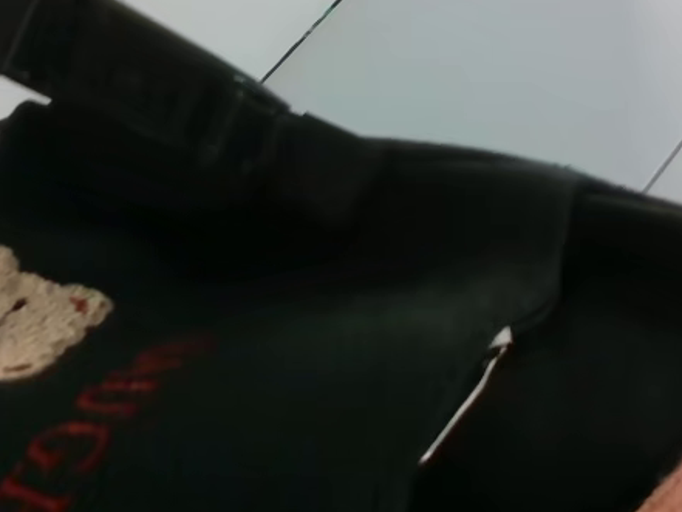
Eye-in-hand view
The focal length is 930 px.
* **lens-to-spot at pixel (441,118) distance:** 31.3 in.
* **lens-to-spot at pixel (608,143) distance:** 28.4 in.
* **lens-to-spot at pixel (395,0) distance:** 35.1 in.
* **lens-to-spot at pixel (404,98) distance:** 32.4 in.
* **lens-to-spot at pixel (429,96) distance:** 32.0 in.
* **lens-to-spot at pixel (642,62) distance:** 29.5 in.
